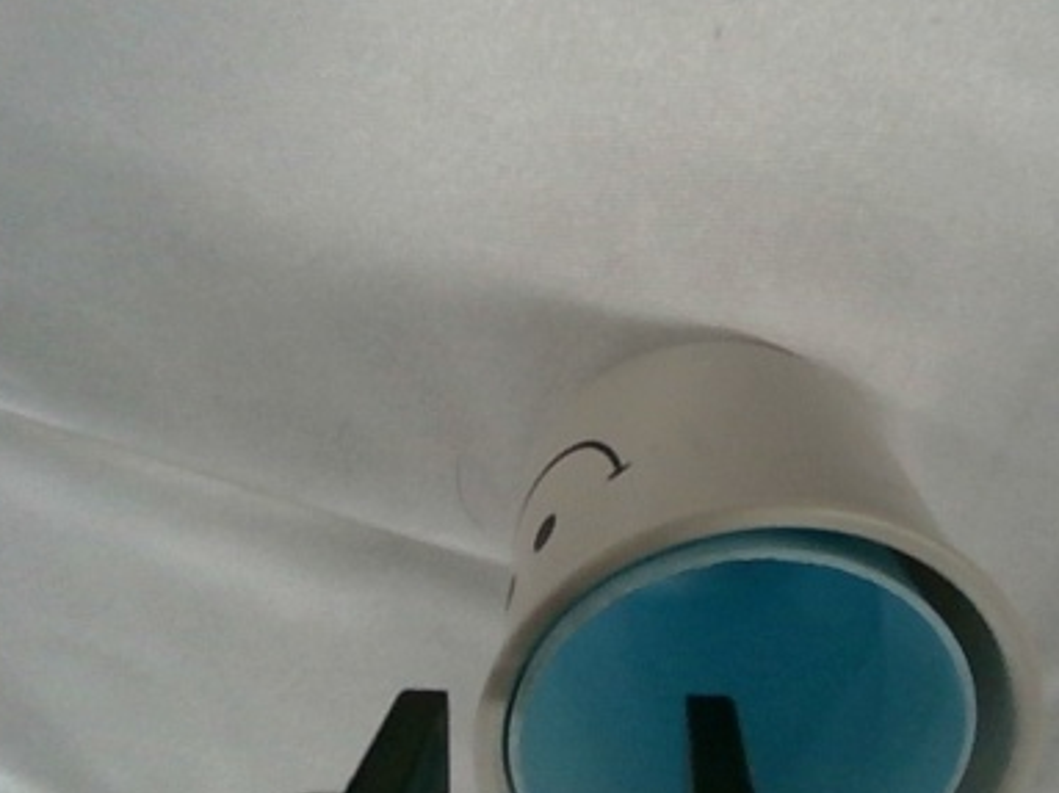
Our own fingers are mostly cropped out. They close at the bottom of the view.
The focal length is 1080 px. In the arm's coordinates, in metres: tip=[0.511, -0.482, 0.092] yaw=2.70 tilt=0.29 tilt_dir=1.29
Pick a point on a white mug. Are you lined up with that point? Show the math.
White mug: at (714, 468)
Spot straight below the gripper: (564, 711)
Gap right in the image ≈ 0.026 m
Gap up in the image ≈ 0.040 m
Image right, in the arm's axes = (cos(yaw), sin(yaw)) = (cos(2.70), sin(2.70)) = (-0.904, 0.427)
Image up, in the arm's axes = (-sin(yaw), cos(yaw)) = (-0.427, -0.904)
Move = gap right × image right + gap up × image up = 0.026 × (-0.904, 0.427) + 0.040 × (-0.427, -0.904) = (-0.041, -0.025) m
New position = tip + move = (0.511, -0.482) + (-0.041, -0.025) = (0.470, -0.507) m
Distance to move = √((-0.041)² + (-0.025)²) = 0.048 m
Lined up (within 0.02 m)? 0.048 ≥ 0.02, so no
